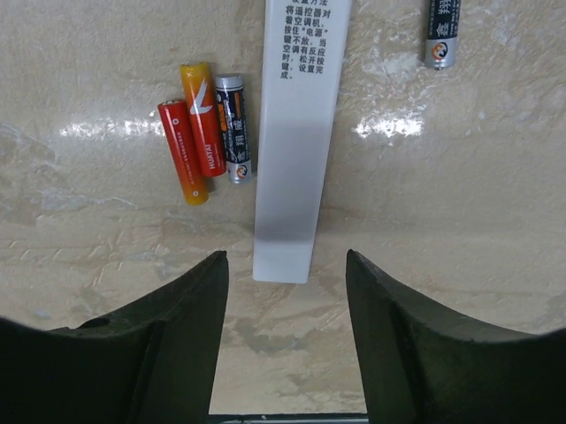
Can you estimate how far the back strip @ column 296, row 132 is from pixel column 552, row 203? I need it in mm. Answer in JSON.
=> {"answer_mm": 126}
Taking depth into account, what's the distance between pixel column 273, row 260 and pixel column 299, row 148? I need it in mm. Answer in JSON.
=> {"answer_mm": 60}
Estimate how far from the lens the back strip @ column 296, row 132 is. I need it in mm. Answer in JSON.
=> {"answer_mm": 139}
